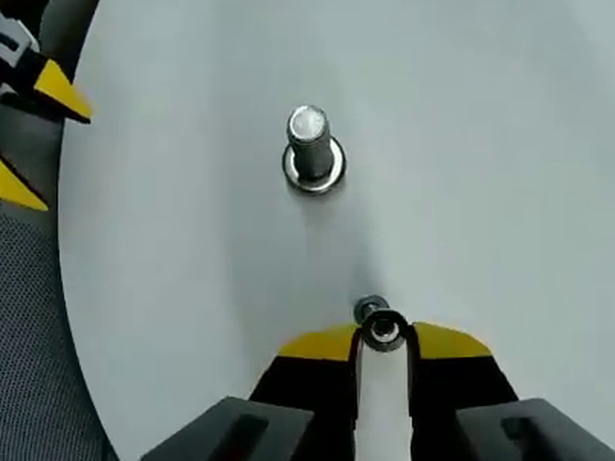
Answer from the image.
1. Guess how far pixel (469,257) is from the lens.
Approximately 183 mm.
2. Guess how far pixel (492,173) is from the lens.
Approximately 188 mm.
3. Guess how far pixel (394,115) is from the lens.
Approximately 199 mm.
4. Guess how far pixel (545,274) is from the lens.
Approximately 175 mm.
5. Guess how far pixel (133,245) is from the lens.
Approximately 206 mm.
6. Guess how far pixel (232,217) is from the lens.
Approximately 201 mm.
